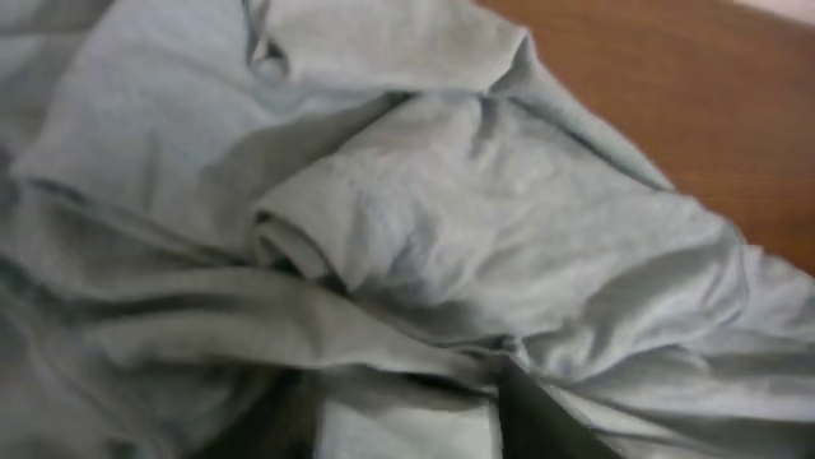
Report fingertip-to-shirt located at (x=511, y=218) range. 2.3 in
